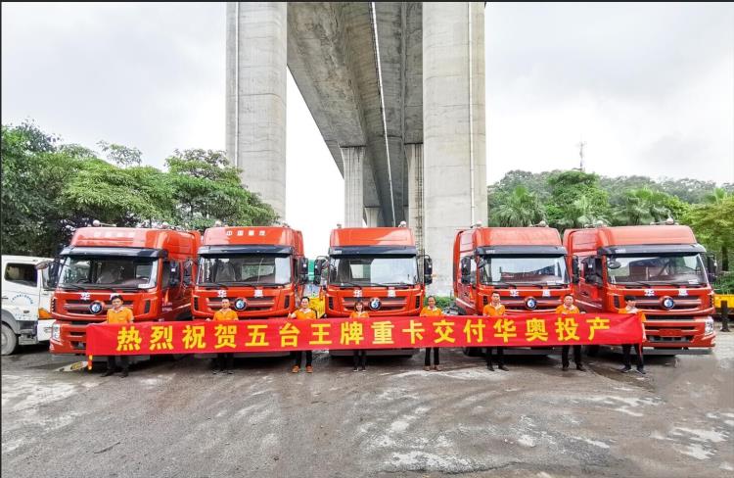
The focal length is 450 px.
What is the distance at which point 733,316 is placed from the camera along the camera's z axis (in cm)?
1734

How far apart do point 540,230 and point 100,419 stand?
969cm

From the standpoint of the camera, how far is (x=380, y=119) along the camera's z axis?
168 ft

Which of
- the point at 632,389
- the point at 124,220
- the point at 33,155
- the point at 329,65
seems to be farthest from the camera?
the point at 329,65

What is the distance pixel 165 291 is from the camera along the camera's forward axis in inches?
416

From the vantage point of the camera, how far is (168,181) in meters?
16.7

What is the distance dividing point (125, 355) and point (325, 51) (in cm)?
3105

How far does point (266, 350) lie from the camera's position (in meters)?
9.24

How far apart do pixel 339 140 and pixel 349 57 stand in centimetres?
1809

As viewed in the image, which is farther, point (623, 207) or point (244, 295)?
point (623, 207)

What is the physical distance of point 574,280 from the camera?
1243 cm

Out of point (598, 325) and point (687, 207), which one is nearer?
point (598, 325)

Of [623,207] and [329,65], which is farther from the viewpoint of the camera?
[329,65]

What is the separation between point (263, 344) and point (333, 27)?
28.6 m

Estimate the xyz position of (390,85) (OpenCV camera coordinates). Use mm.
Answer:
(2230, -14243, 42125)

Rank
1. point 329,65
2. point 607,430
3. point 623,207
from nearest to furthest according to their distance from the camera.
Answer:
point 607,430 < point 623,207 < point 329,65

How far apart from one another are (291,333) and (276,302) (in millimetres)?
1014

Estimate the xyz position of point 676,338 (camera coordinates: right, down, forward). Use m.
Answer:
(6.58, 2.11, 9.62)

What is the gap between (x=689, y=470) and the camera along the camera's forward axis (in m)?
5.01

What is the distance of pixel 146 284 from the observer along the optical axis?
9.98 m

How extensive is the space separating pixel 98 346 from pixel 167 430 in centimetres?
372

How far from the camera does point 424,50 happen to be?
22844mm

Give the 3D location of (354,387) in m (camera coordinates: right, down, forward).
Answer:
(-0.22, 2.72, 8.30)
